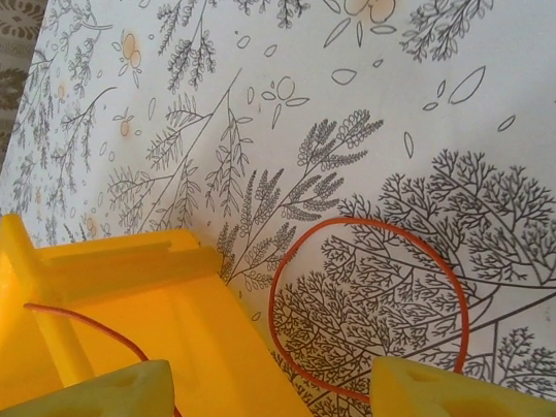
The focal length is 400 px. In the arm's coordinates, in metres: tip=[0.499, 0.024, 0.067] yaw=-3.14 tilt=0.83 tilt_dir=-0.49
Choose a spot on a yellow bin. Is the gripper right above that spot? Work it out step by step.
Yellow bin: at (108, 317)
Where the gripper would land: (380, 322)
Gap right in the picture ≈ -0.063 m
Gap up in the picture ≈ 0.003 m
Picture right, in the arm's axes = (cos(yaw), sin(yaw)) = (cos(-3.14), sin(-3.14)) = (-1.000, -0.002)
Picture up, in the arm's axes = (-sin(yaw), cos(yaw)) = (0.002, -1.000)
Move = gap right × picture right + gap up × picture up = -0.063 × (-1.000, -0.002) + 0.003 × (0.002, -1.000) = (0.063, -0.003) m
Goal = tip + move = (0.499, 0.024) + (0.063, -0.003) = (0.562, 0.021) m
Distance to move = √(0.063² + (-0.003)²) = 0.063 m
Lined up (within 0.02 m)? 0.063 ≥ 0.02, so no
